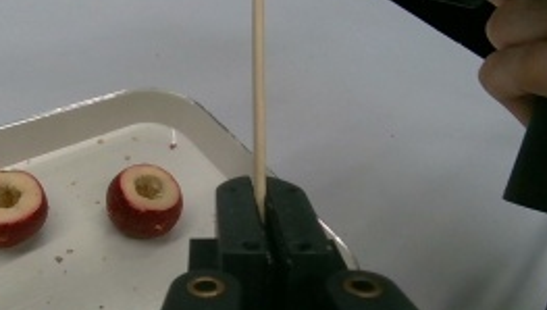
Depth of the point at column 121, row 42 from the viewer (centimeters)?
28.7cm

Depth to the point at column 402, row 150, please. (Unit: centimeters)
30.3cm

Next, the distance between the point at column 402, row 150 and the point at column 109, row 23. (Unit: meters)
0.210m

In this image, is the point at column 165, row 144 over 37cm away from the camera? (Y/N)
N

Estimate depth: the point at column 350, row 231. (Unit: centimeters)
23.4cm

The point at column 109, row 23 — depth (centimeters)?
29.8cm

